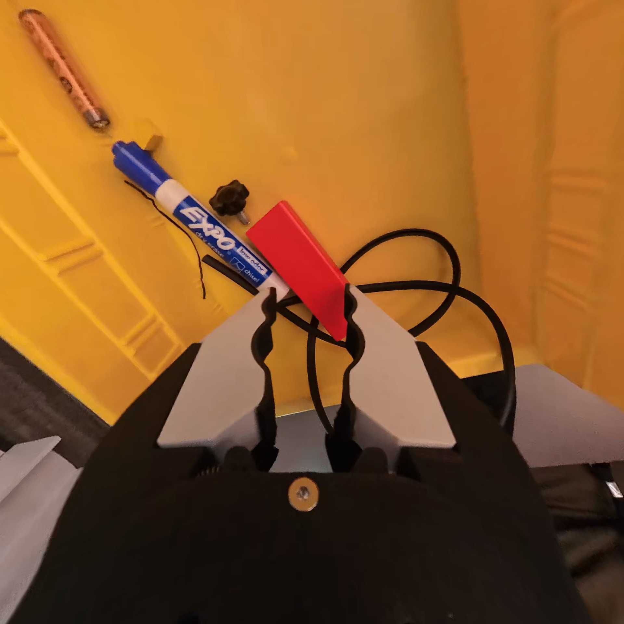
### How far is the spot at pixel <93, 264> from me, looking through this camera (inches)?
4.9 in

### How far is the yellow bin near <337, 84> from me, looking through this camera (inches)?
5.1 in

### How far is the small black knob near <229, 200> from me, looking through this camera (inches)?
5.6 in

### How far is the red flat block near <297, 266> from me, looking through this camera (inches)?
6.2 in

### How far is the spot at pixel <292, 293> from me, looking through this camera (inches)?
7.4 in

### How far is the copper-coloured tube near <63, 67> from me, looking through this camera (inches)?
4.9 in

